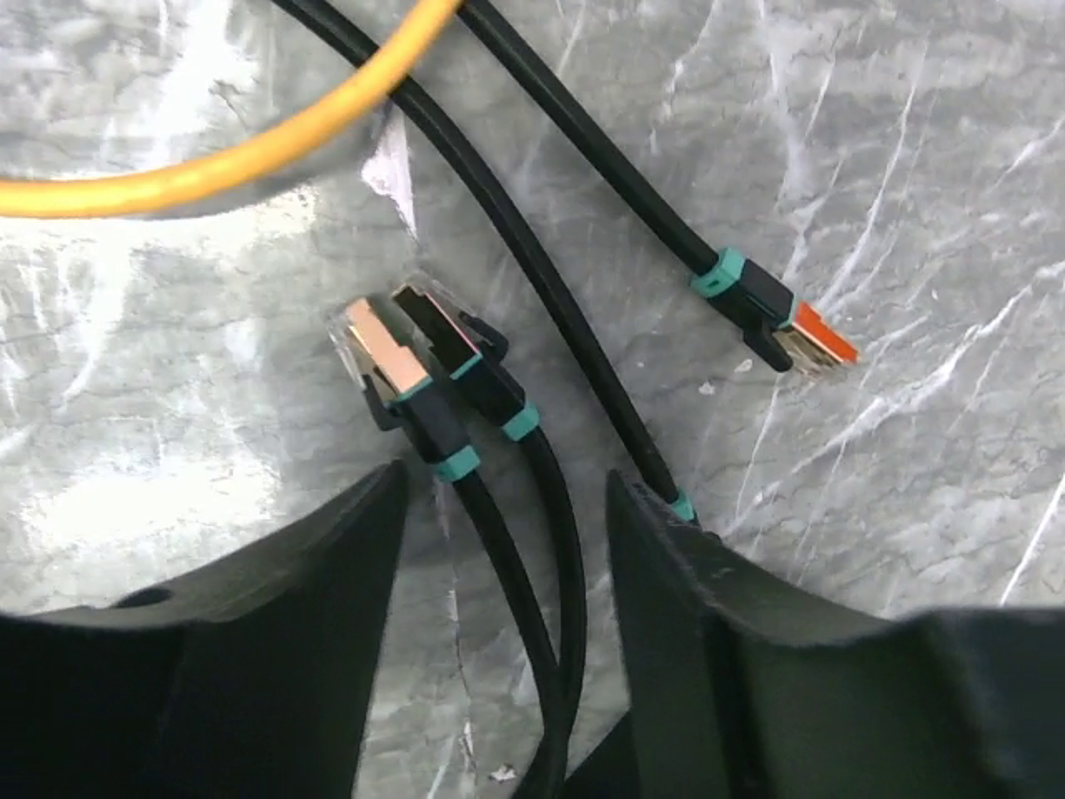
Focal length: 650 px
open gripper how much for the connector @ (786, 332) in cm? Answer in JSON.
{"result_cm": 1.5}

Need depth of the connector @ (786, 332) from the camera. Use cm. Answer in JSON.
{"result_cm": 15.1}

